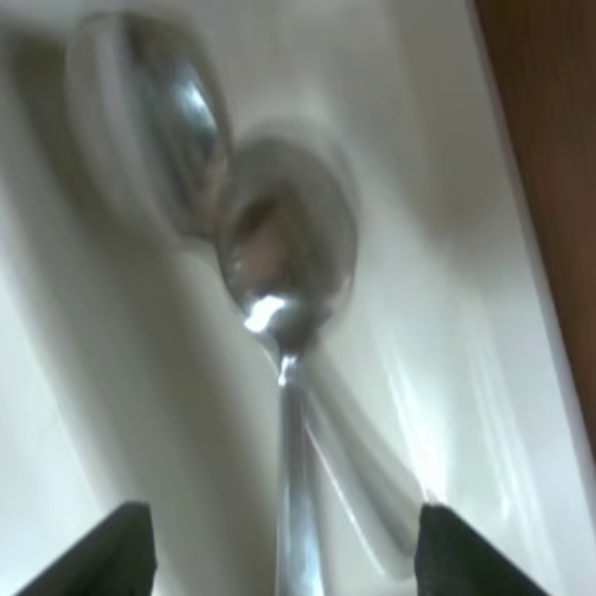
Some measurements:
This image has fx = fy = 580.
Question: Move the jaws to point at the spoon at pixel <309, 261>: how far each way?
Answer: 0.9 centimetres right, 1.6 centimetres up

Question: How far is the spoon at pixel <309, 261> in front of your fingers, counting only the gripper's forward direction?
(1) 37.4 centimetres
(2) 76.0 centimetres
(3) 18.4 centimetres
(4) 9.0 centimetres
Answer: (4)

